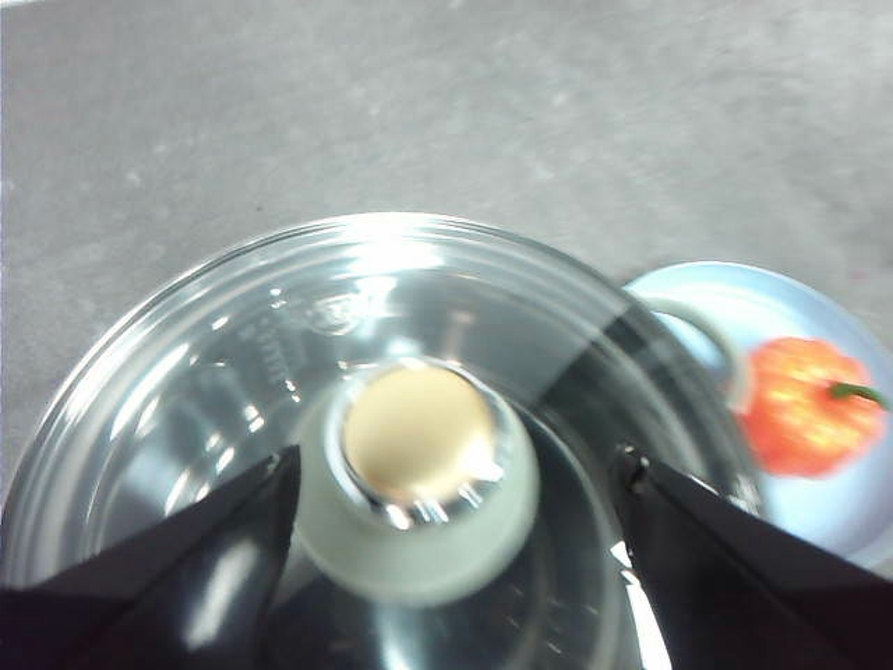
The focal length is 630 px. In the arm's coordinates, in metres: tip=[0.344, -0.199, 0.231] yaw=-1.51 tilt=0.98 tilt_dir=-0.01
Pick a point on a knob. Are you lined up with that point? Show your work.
Knob: at (419, 461)
Spot straight below the gripper: (449, 498)
Error right in the image ≈ -0.007 m
Error up in the image ≈ 0.008 m
Image right, in the arm's axes = (cos(yaw), sin(yaw)) = (cos(-1.51), sin(-1.51)) = (0.061, -0.998)
Image up, in the arm's axes = (-sin(yaw), cos(yaw)) = (0.998, 0.061)
Move = error right × image right + error up × image up = -0.007 × (0.061, -0.998) + 0.008 × (0.998, 0.061) = (0.008, 0.007) m
Goal = tip + move = (0.344, -0.199) + (0.008, 0.007) = (0.352, -0.192) m
Length of the move = √(0.008² + 0.007²) = 0.011 m
Lined up (within 0.02 m)? 0.011 < 0.02, so yes
